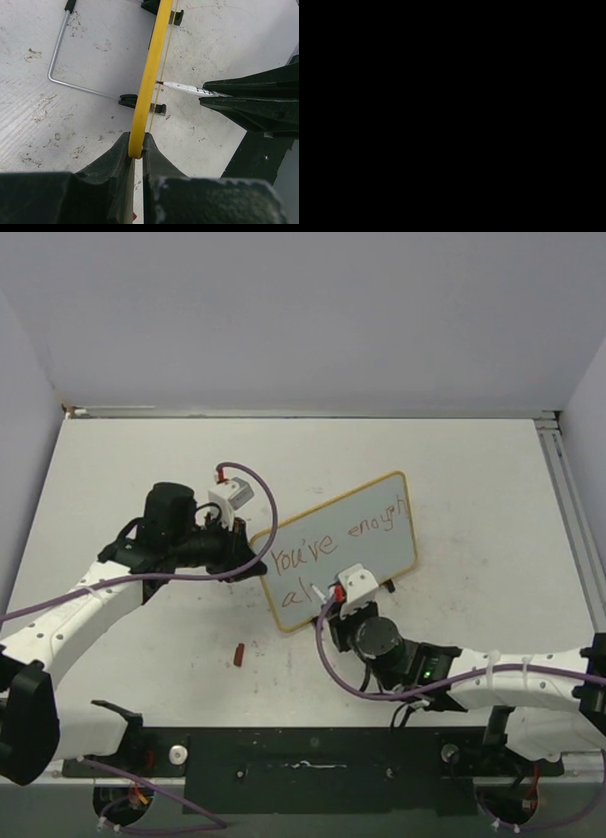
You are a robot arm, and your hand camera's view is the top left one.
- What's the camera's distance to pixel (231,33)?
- I'd estimate 412 mm.
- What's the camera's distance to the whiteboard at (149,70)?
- I'd estimate 101 mm.
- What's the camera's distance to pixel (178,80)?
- I'd estimate 343 mm.
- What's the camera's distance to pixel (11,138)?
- I'd estimate 226 mm.
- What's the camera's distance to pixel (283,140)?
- I'd estimate 460 mm.
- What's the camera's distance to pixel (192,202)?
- I'd estimate 31 mm.
